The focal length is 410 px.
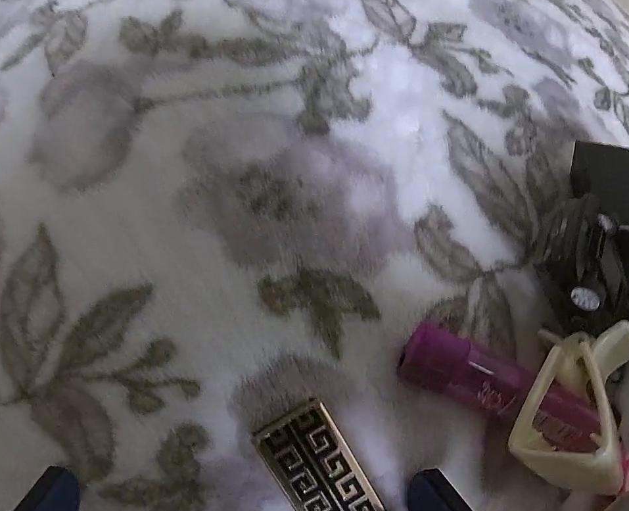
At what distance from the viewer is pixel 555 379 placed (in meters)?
0.101

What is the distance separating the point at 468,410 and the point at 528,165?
0.336 ft

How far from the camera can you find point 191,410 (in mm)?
101

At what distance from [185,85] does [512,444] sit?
15.6cm

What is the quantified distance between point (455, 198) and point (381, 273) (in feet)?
0.139

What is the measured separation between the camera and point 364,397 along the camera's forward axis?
0.110 m

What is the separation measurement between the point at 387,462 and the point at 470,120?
0.432 feet

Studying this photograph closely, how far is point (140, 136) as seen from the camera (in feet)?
0.414

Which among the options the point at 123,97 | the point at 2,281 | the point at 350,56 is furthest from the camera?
the point at 350,56

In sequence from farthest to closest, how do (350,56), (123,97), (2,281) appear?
(350,56)
(123,97)
(2,281)

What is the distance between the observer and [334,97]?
143 millimetres

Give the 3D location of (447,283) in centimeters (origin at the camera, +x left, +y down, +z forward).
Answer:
(-4.3, 0.7, 12.6)

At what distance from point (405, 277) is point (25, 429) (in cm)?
12.7

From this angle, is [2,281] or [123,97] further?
[123,97]

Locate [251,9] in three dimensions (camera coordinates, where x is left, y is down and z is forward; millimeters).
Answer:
(21, -112, 155)

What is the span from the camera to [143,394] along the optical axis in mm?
100

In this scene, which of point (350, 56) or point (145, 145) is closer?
point (145, 145)

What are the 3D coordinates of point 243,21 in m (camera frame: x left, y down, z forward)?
(0.024, -0.103, 0.152)

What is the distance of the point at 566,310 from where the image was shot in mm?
116

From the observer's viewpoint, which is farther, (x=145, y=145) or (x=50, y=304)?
(x=145, y=145)

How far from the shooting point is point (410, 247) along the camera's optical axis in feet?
0.418

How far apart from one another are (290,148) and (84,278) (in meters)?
0.078

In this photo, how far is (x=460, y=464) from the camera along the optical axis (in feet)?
0.355
